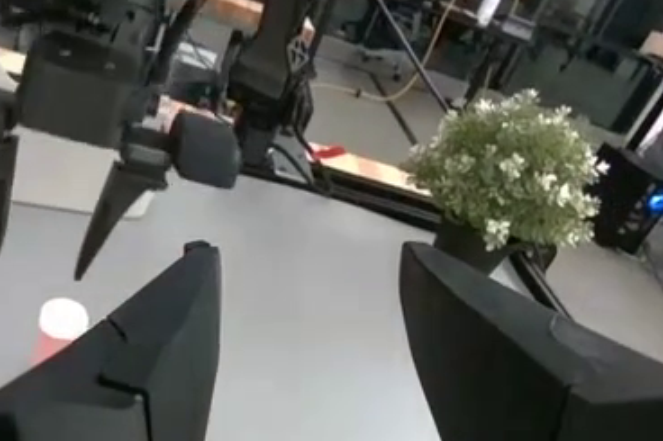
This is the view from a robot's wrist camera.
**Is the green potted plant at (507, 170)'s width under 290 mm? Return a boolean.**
true

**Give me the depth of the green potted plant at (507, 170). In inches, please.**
The depth is 21.3 in.

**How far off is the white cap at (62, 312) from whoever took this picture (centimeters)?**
Roughly 37.4 cm.

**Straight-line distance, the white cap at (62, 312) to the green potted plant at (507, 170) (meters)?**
The distance is about 0.400 m.

